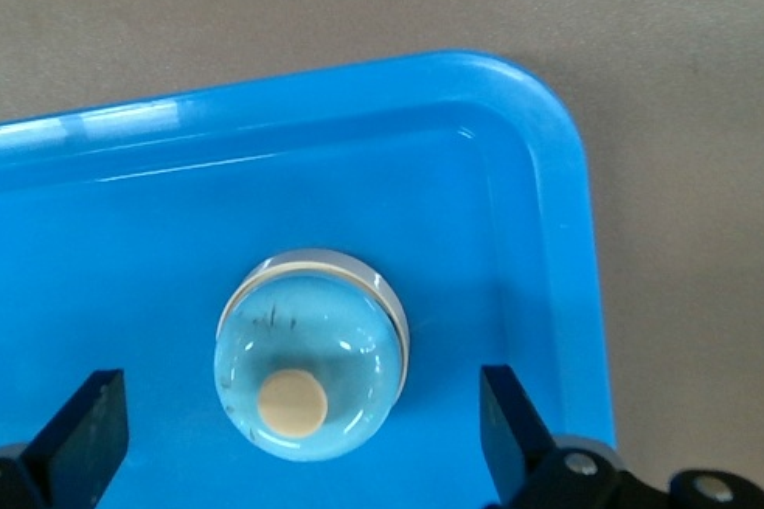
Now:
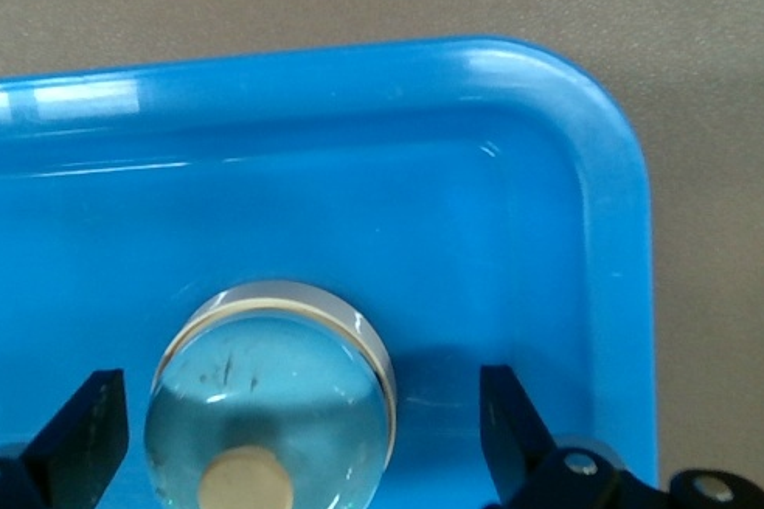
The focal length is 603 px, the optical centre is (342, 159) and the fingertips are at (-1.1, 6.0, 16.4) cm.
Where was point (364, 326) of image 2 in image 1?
[381, 283]
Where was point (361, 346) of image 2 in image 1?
[377, 296]
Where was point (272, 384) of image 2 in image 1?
[308, 324]
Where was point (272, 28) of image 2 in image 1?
[290, 50]
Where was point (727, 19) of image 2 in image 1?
[656, 15]
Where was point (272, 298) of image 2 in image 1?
[306, 262]
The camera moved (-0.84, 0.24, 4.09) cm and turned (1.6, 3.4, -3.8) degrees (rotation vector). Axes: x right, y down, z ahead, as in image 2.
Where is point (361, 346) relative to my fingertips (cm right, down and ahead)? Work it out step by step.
Same point in image 1: (377, 296)
Lens distortion: small
Corrected for the turn = (377, 296) rotated by (-1.6, -3.4, 3.8) degrees = (332, 314)
Shift in y = 314 - 346 = -32 px
Pixels from centre = 314 - 159 = 155 px
Depth = (focal length * move down - pixels from centre * move ahead) / shift = (603 * 0.24 - 155 * 4.09) / (-32) = (144.72 - 633.95) / (-32) = -489.23 / (-32) = 15.3 cm
Right of the camera = (x - centre x) * depth / focal length = (361 - 342) * 15.3 / 603 = 0.5 cm
Down from the camera = (y - centre y) * depth / focal length = (346 - 159) * 15.3 / 603 = 4.7 cm
Offset = (right, down, depth) - fingertips = (0.5, 4.7, 15.3) - (-1.1, 6.0, 16.4) = (1.6, -1.3, -1.1) cm
Is that point where the fingertips would close? maybe
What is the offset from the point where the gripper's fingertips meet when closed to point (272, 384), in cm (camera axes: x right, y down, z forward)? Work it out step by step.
Same point in image 1: (308, 324)
Lens distortion: small
Corrected for the turn = (308, 324) rotated by (-1.6, -3.4, 3.8) degrees = (260, 339)
Shift in y = 339 - 384 = -45 px
Pixels from centre = 339 - 159 = 180 px
Depth = (focal length * move down - pixels from centre * move ahead) / shift = (603 * 0.24 - 180 * 4.09) / (-45) = (144.72 - 736.2) / (-45) = -591.48 / (-45) = 13.1 cm
Right of the camera = (x - centre x) * depth / focal length = (272 - 342) * 13.1 / 603 = -1.5 cm
Down from the camera = (y - centre y) * depth / focal length = (384 - 159) * 13.1 / 603 = 4.9 cm
Offset = (right, down, depth) - fingertips = (-1.5, 4.9, 13.1) - (-1.1, 6.0, 16.4) = (-0.4, -1.1, -3.3) cm
Is that point where the fingertips would close? maybe
